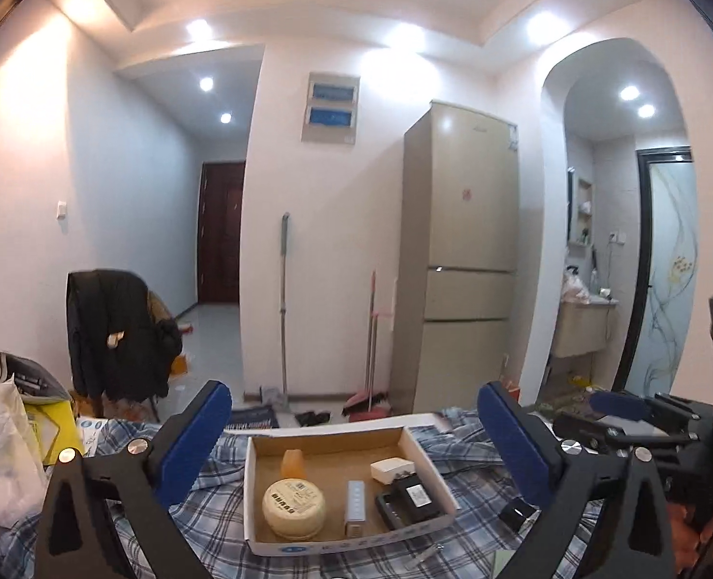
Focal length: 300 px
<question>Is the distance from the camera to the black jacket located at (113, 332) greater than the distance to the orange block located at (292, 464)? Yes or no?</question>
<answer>Yes</answer>
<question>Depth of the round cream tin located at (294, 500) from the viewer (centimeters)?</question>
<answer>26.1 cm</answer>
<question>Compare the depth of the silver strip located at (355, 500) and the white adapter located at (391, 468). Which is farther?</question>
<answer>The white adapter</answer>
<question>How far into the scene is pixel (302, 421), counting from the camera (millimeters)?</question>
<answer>1614 mm</answer>
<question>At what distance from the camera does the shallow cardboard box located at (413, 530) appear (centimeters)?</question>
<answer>24.7 cm</answer>
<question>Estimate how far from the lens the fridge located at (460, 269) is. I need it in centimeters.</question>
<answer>135.2 cm</answer>
